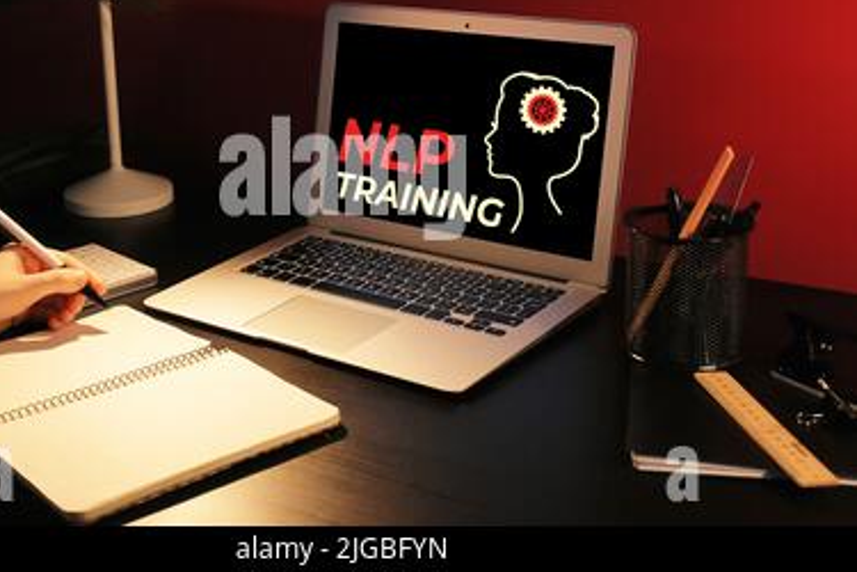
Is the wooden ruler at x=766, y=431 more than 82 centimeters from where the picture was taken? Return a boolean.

True

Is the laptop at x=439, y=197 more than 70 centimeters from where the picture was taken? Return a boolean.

True

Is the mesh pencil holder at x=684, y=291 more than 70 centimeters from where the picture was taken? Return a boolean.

True

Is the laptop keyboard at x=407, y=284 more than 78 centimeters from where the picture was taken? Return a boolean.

True

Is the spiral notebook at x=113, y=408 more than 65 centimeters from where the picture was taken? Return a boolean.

True

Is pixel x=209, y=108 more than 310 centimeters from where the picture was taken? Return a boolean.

False

